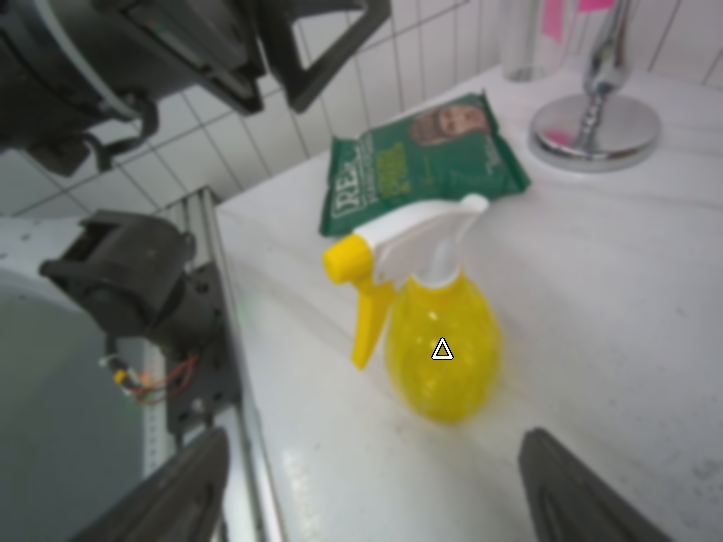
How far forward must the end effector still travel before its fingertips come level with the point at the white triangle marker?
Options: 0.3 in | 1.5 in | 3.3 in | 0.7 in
3.3 in
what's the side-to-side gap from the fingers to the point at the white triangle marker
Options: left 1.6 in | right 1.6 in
right 1.6 in
